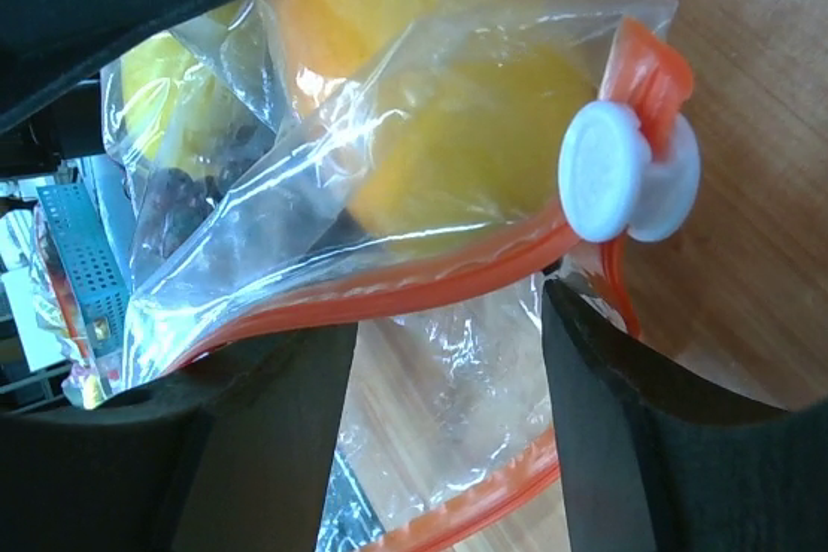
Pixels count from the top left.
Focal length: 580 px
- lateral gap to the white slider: 28 mm right
